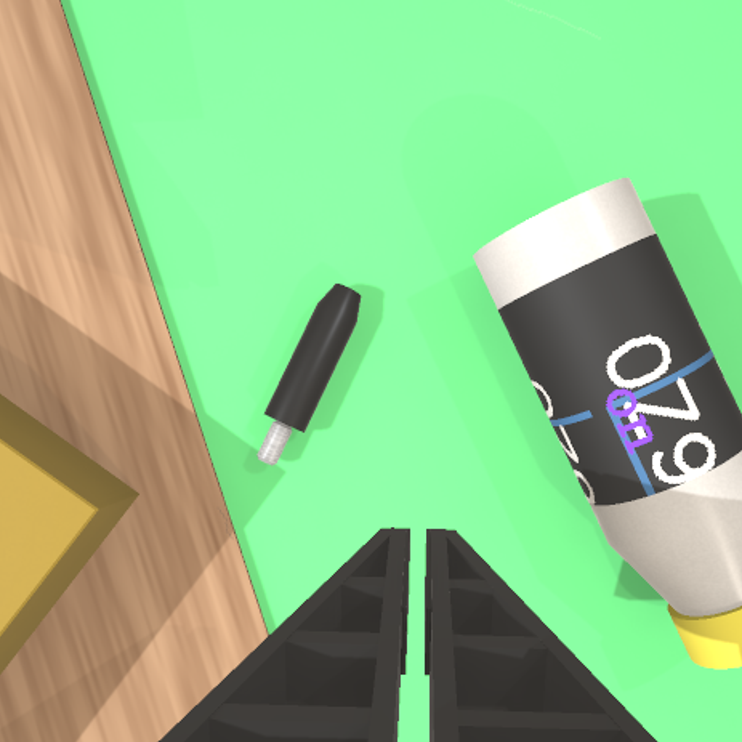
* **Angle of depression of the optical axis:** 84 degrees
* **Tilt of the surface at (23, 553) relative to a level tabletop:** 0 degrees
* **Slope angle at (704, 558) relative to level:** 32 degrees
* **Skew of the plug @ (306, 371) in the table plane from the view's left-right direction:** 65 degrees
